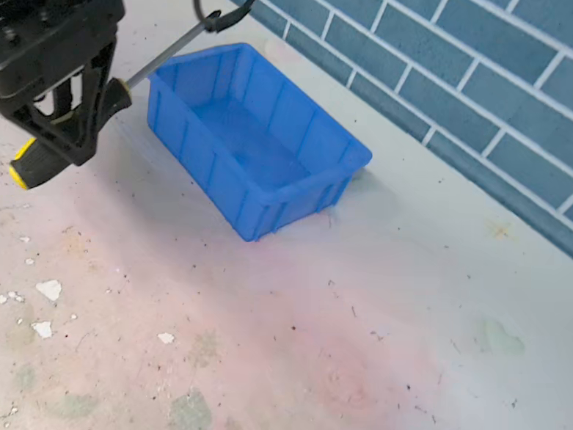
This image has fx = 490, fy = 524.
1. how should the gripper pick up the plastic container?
grip it by the rim
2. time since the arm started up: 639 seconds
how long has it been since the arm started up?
it's been 639 seconds since the arm started up.
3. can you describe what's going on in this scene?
an empty blue plastic bin sits on a pale, worn surface with stains and chipped patches. behind it is a blue-grey brick-pattern wall with white lines. part of a black gripper with yellow bits pokes in at the upper left.
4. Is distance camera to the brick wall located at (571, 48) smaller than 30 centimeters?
No.
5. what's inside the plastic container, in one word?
nothing
